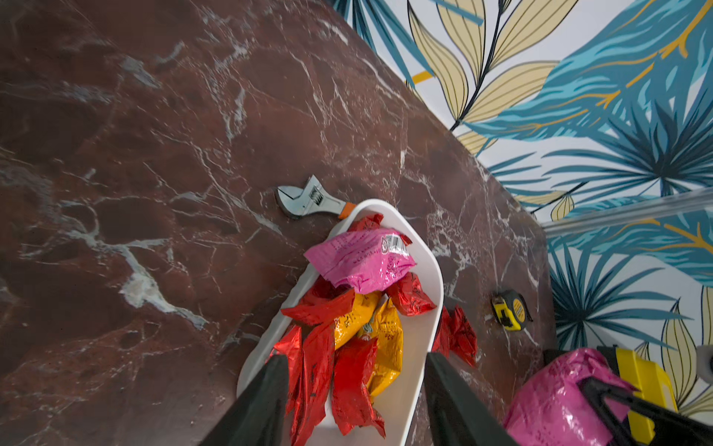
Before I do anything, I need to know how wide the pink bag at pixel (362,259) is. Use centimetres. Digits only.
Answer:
5.3
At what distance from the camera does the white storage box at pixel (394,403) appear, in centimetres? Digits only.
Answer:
25.8
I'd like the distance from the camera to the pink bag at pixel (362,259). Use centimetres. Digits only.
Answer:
19.8
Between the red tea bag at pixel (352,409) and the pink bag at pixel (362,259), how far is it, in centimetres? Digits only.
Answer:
14.0
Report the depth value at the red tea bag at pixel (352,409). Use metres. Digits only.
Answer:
0.232
